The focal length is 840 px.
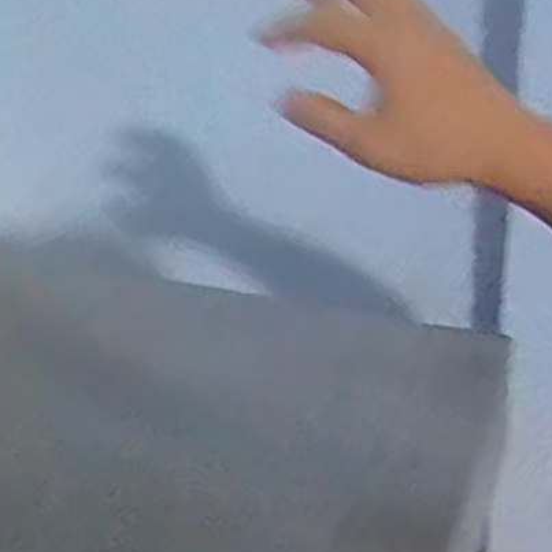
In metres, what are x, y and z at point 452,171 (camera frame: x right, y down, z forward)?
(0.100, -0.059, 0.472)

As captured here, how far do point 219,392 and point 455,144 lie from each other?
56.6cm

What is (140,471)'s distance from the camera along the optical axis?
98.0 cm

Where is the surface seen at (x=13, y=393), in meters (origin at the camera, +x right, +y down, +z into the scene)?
(-0.310, 0.140, 0.998)

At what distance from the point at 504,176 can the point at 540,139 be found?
27 mm

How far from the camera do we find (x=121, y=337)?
1005mm

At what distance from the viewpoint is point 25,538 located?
0.91 meters

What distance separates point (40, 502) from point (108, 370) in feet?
0.57

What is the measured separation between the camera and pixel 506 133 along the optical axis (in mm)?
448

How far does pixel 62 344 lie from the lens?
40.47 inches

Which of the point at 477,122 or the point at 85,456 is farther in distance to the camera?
the point at 85,456

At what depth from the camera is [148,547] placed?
932 millimetres

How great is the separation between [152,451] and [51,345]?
183 mm

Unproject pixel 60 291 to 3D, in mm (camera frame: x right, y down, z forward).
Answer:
(-251, 18, 992)

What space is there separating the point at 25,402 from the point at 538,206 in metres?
0.73

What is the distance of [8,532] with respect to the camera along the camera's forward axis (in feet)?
3.02

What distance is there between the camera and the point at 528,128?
44.8cm

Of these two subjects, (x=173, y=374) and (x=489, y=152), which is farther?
(x=173, y=374)

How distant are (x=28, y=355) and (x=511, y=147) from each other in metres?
0.74

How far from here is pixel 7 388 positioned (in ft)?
3.26

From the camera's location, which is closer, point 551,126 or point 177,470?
point 551,126
